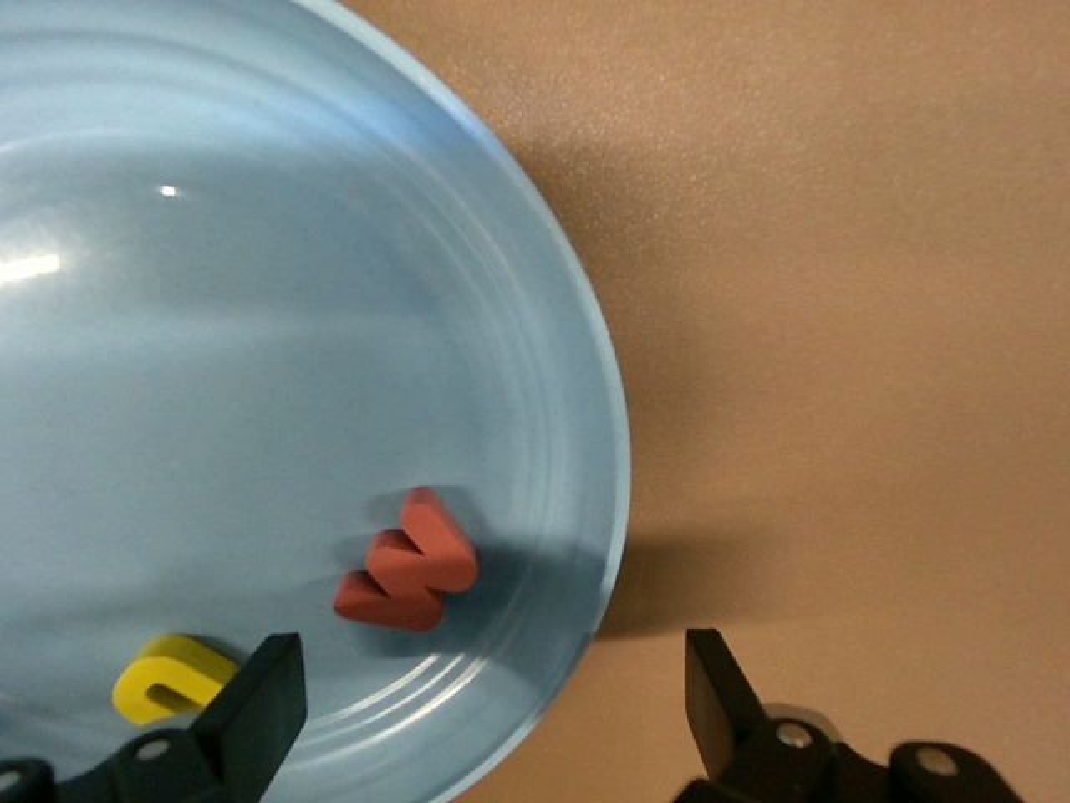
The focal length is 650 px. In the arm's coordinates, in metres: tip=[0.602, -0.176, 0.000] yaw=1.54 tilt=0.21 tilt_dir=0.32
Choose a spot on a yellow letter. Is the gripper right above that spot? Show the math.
Yellow letter: at (169, 676)
Where the gripper would land: (496, 639)
Error right in the picture ≈ -0.078 m
Error up in the picture ≈ 0.000 m
Picture right, in the arm's axes = (cos(yaw), sin(yaw)) = (cos(1.54), sin(1.54)) = (0.031, 1.000)
Picture up, in the arm's axes = (-sin(yaw), cos(yaw)) = (-1.000, 0.031)
Move = error right * picture right + error up * picture up = -0.078 * (0.031, 1.000) + 0.000 * (-1.000, 0.031) = (-0.002, -0.078) m
New position = tip + move = (0.602, -0.176) + (-0.002, -0.078) = (0.600, -0.254) m
Distance to move = sqrt((-0.002)^2 + (-0.078)^2) = 0.078 m
Lined up (within 0.02 m)? 0.078 >= 0.02, so no
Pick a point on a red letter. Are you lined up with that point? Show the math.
Red letter: at (407, 586)
Where the gripper would land: (496, 639)
Error right in the picture ≈ -0.020 m
Error up in the picture ≈ 0.021 m
Picture right, in the arm's axes = (cos(yaw), sin(yaw)) = (cos(1.54), sin(1.54)) = (0.031, 1.000)
Picture up, in the arm's axes = (-sin(yaw), cos(yaw)) = (-1.000, 0.031)
Move = error right * picture right + error up * picture up = -0.020 * (0.031, 1.000) + 0.021 * (-1.000, 0.031) = (-0.022, -0.019) m
New position = tip + move = (0.602, -0.176) + (-0.022, -0.019) = (0.580, -0.195) m
Distance to move = sqrt((-0.022)^2 + (-0.019)^2) = 0.029 m
Lined up (within 0.02 m)? 0.029 >= 0.02, so no
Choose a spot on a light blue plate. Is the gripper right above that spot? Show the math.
Light blue plate: at (251, 301)
Where the gripper would land: (496, 639)
Error right in the picture ≈ -0.049 m
Error up in the picture ≈ 0.087 m
Picture right, in the arm's axes = (cos(yaw), sin(yaw)) = (cos(1.54), sin(1.54)) = (0.031, 1.000)
Picture up, in the arm's axes = (-sin(yaw), cos(yaw)) = (-1.000, 0.031)
Move = error right * picture right + error up * picture up = -0.049 * (0.031, 1.000) + 0.087 * (-1.000, 0.031) = (-0.089, -0.046) m
New position = tip + move = (0.602, -0.176) + (-0.089, -0.046) = (0.513, -0.222) m
Distance to move = sqrt((-0.089)^2 + (-0.046)^2) = 0.100 m
Lined up (within 0.02 m)? 0.100 >= 0.02, so no
